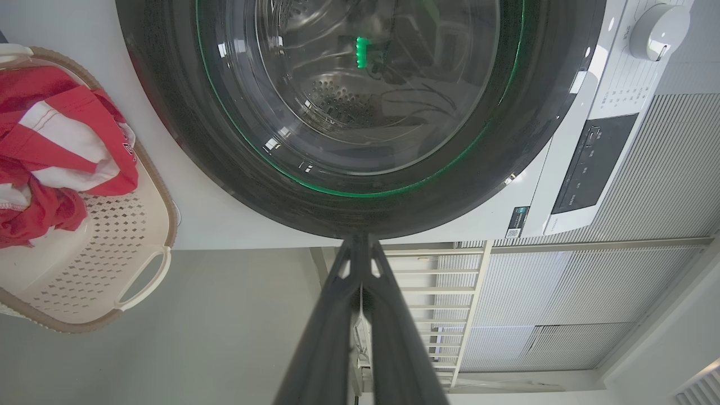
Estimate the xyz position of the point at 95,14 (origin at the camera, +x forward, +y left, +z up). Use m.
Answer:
(0.323, 0.342, 0.256)

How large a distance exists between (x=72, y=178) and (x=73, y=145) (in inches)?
1.57

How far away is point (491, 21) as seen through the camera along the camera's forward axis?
29.3 cm

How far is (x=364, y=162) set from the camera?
419mm

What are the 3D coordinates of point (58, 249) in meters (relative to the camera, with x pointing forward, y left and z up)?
(0.385, 0.457, -0.054)

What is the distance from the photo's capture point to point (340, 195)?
0.417 meters

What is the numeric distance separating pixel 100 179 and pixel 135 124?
103mm

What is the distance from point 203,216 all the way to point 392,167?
327 millimetres

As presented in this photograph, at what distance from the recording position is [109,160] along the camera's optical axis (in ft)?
1.059

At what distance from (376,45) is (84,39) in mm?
392

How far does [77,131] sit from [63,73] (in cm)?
6.5

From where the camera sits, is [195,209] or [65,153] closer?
[65,153]

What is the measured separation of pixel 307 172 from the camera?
1.354ft

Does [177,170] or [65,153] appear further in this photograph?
[177,170]

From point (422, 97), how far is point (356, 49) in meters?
0.109

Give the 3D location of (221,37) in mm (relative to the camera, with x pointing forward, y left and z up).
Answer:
(309, 163, 206)

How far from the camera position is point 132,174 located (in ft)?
1.143

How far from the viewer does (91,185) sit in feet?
1.058

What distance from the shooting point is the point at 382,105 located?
389 millimetres

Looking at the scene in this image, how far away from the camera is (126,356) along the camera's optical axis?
20.12 inches
